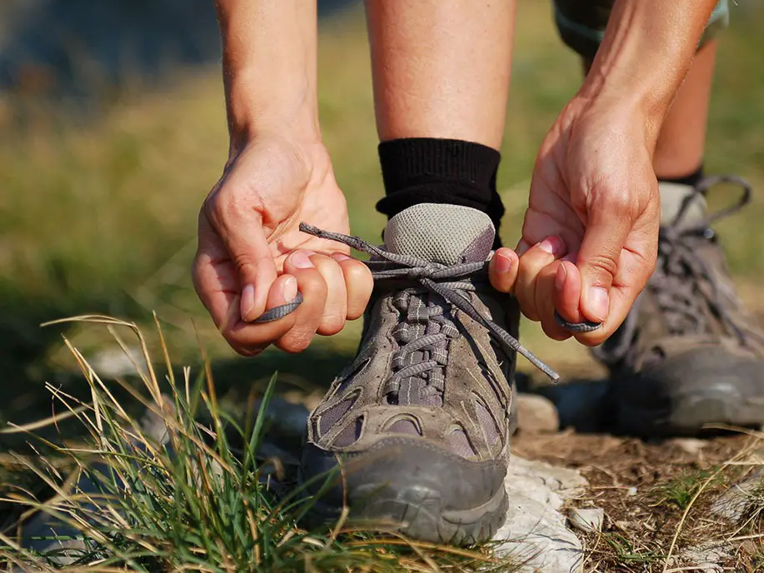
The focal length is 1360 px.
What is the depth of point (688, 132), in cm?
100.0
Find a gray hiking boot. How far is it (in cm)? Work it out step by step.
Position in the image: (422, 387)
Opposite edges: (406, 532), (446, 206)
Span in pixels = √((446 − 406)² + (532 − 206)²) = 328 px
Actual span ≈ 18.2 cm
Depth = focal length × actual span / span in pixels = 1360 × 18.2 / 328 = 75.5 cm
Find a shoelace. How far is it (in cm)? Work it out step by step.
Position in the image: (429, 281)
Opposite edges: (300, 227), (556, 373)
Span in pixels = √((556 − 300)² + (373 − 227)²) = 295 px
Actual span ≈ 17.1 cm
Depth = focal length × actual span / span in pixels = 1360 × 17.1 / 295 = 78.8 cm
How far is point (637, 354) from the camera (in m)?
0.93
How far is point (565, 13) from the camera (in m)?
0.99
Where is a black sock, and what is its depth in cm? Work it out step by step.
Position in the image: (440, 176)
Opposite edges: (382, 167), (496, 184)
Span in pixels = √((496 − 382)² + (184 − 167)²) = 115 px
Actual span ≈ 7.0 cm
Depth = focal length × actual span / span in pixels = 1360 × 7.0 / 115 = 82.8 cm
